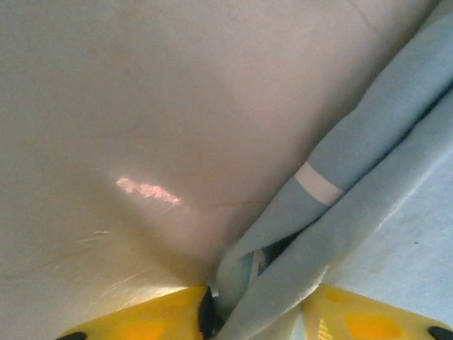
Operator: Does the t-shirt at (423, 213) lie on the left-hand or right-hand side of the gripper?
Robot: right
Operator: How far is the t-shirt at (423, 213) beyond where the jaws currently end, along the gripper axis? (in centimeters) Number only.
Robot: 2
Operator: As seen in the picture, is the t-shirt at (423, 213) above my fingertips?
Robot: yes
